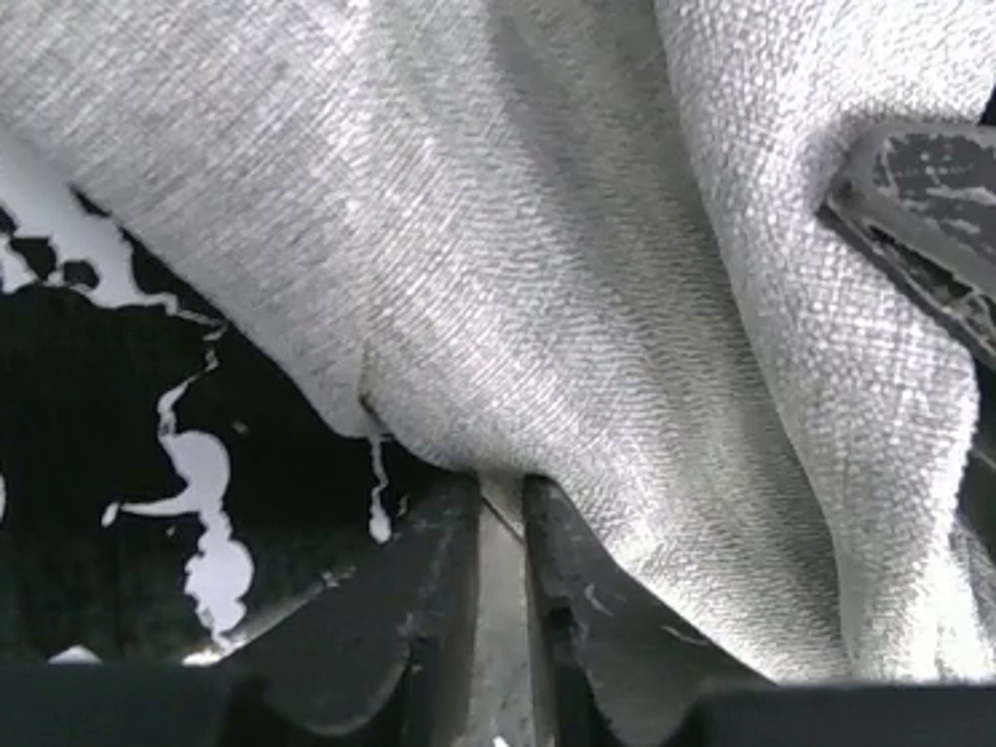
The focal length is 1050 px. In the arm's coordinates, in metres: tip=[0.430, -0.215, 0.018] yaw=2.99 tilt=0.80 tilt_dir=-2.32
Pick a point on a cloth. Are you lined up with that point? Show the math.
Cloth: at (469, 38)
Where the gripper would land if lowered straight down: (496, 501)
Offset right in the image ≈ -0.007 m
Offset up in the image ≈ 0.063 m
Image right, in the arm's axes = (cos(yaw), sin(yaw)) = (cos(2.99), sin(2.99)) = (-0.989, 0.151)
Image up, in the arm's axes = (-sin(yaw), cos(yaw)) = (-0.151, -0.989)
Move = offset right × image right + offset up × image up = -0.007 × (-0.989, 0.151) + 0.063 × (-0.151, -0.989) = (-0.003, -0.063) m
New position = tip + move = (0.430, -0.215) + (-0.003, -0.063) = (0.427, -0.278) m
Distance to move = √((-0.003)² + (-0.063)²) = 0.063 m
Lined up (within 0.02 m)? 0.063 ≥ 0.02, so no
